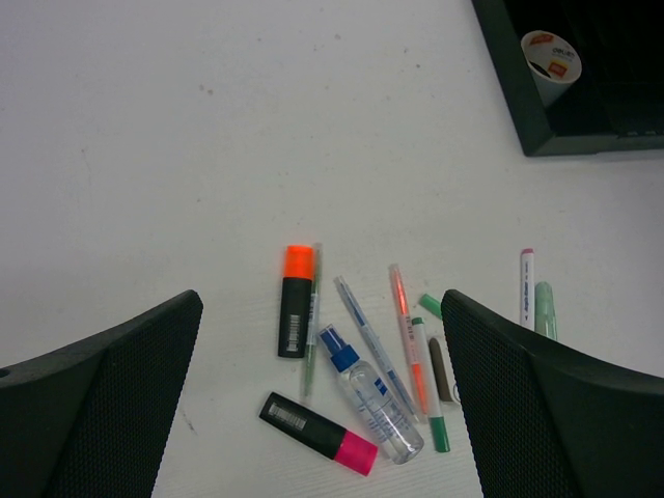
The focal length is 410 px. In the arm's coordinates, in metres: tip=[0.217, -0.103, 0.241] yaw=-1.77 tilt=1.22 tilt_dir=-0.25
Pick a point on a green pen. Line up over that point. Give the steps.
Green pen: at (309, 352)
Going straight down, the gripper lands at: (284, 373)
Error right in the image ≈ 0.022 m
Error up in the image ≈ 0.019 m
Image right, in the arm's axes = (cos(yaw), sin(yaw)) = (cos(-1.77), sin(-1.77)) = (-0.198, -0.980)
Image up, in the arm's axes = (-sin(yaw), cos(yaw)) = (0.980, -0.198)
Move = error right · image right + error up · image up = 0.022 · (-0.198, -0.980) + 0.019 · (0.980, -0.198) = (0.014, -0.025) m
Goal = tip + move = (0.217, -0.103) + (0.014, -0.025) = (0.231, -0.128) m
Length of the move = √(0.014² + (-0.025)²) = 0.029 m
Lined up already (within 0.02 m)? 0.029 ≥ 0.02, so no
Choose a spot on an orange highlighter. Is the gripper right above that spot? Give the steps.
Orange highlighter: at (395, 275)
Going straight down, the gripper lands at: (284, 373)
Error right in the image ≈ 0.106 m
Error up in the image ≈ 0.097 m
Image right, in the arm's axes = (cos(yaw), sin(yaw)) = (cos(-1.77), sin(-1.77)) = (-0.198, -0.980)
Image up, in the arm's axes = (-sin(yaw), cos(yaw)) = (0.980, -0.198)
Move = error right · image right + error up · image up = 0.106 · (-0.198, -0.980) + 0.097 · (0.980, -0.198) = (0.074, -0.123) m
Goal = tip + move = (0.217, -0.103) + (0.074, -0.123) = (0.291, -0.226) m
Length of the move = √(0.074² + (-0.123)²) = 0.144 m
Lined up (within 0.02 m)? 0.144 ≥ 0.02, so no
